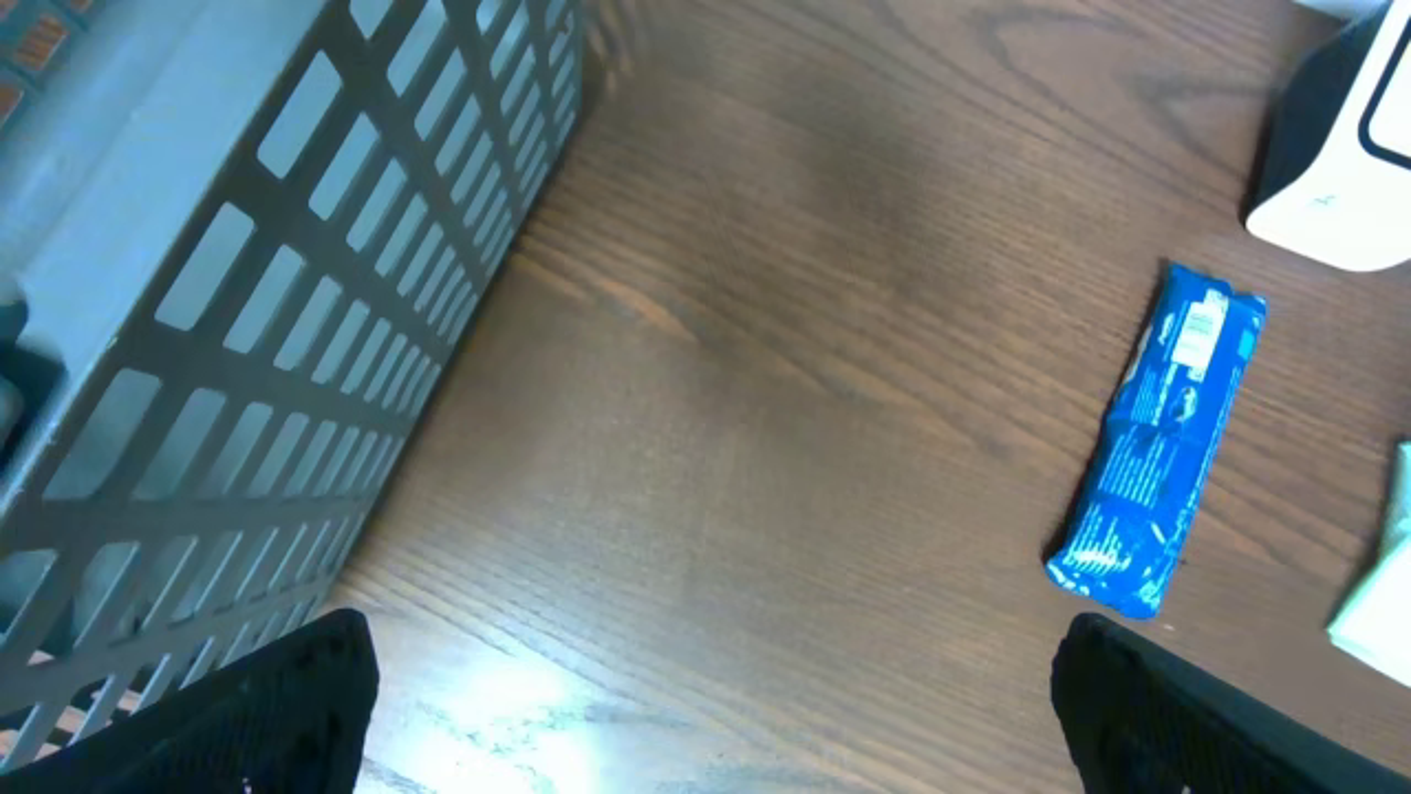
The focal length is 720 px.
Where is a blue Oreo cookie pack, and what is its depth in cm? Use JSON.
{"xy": [1162, 426], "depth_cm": 37.1}
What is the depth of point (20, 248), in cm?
34.4
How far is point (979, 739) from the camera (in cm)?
36.4
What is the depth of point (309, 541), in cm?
26.5
